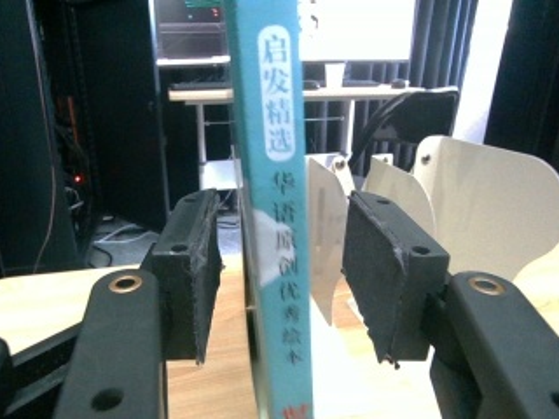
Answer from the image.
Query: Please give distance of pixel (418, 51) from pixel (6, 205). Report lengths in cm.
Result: 211.9 cm
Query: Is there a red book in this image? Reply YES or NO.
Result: NO
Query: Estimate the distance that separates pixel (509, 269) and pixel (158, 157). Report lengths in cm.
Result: 145.4 cm
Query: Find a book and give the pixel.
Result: (273, 217)
